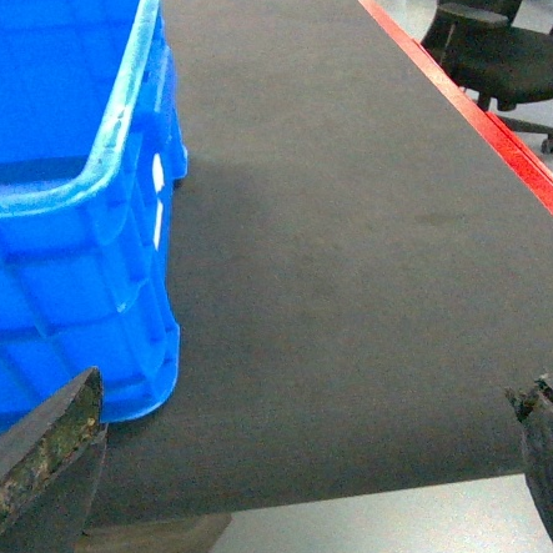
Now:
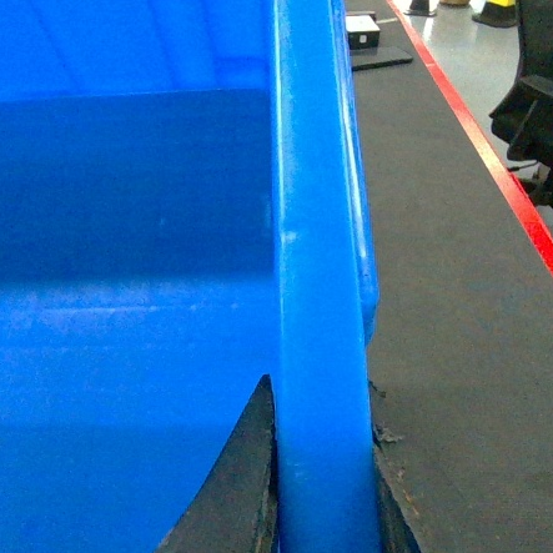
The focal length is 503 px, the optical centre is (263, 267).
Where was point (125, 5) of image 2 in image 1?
out of view
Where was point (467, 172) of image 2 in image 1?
[374, 44]
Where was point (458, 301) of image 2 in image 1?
[361, 120]
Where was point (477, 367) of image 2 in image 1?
[376, 157]
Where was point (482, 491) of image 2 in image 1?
[377, 228]
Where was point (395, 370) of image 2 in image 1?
[301, 165]
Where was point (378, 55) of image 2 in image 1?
out of view
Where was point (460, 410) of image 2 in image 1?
[359, 183]
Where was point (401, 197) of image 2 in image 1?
[312, 64]
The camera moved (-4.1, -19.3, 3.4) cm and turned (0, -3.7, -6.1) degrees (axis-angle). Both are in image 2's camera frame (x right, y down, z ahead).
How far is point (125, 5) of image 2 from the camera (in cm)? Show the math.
Match in image 1: out of view, so can't triangulate
Depth ≈ 26.1 cm
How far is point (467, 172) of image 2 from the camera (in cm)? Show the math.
Match in image 1: (374, 44)
Lens distortion: small
Corrected for the turn = (374, 44) rotated by (0, 3.7, 6.1) degrees = (432, 55)
Shift in y = 55 − 172 = -117 px
Pixels from centre = 55 − 267 = -212 px
Depth = (focal length × move down − pixels from centre × move ahead) ÷ shift = (503 × (-19.3) − (-212) × 3.4) ÷ (-117) = (-9707.9 − (-720.8)) ÷ (-117) = -8987.1 ÷ (-117) = 76.8 cm
